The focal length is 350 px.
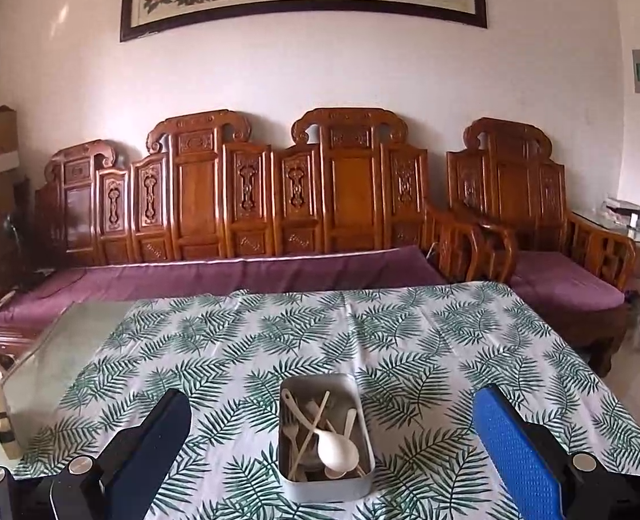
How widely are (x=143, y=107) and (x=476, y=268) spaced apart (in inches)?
64.37

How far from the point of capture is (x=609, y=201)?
1534 millimetres

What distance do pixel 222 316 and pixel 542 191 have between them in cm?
163.1

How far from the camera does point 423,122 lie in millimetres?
1537

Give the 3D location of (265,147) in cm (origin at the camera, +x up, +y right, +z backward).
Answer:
(50.9, -24.7, -152.4)

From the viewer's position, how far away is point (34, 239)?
59.25 inches

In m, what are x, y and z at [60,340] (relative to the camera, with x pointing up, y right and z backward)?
(-0.194, -0.690, -0.732)

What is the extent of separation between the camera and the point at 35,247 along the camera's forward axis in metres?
1.506

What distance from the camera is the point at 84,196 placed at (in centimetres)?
153.5

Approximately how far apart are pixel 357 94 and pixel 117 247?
1365 millimetres

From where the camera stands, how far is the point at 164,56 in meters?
1.395

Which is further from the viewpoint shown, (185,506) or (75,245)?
(75,245)

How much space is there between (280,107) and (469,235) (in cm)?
101.1

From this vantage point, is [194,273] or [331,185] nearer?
[194,273]

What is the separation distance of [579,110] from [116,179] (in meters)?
2.514

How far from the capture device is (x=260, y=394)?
1.912 feet

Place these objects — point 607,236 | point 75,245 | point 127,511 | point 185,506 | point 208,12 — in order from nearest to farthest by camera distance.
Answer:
point 127,511 → point 185,506 → point 607,236 → point 208,12 → point 75,245

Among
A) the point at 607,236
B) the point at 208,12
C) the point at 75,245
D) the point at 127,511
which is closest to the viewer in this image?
the point at 127,511

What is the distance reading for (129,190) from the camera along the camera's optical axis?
1.540 metres

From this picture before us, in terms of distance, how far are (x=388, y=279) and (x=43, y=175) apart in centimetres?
195.5

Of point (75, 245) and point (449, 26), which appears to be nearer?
point (449, 26)

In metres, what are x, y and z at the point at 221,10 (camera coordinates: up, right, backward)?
(1.192, -0.470, -1.320)

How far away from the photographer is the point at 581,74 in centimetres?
140.1
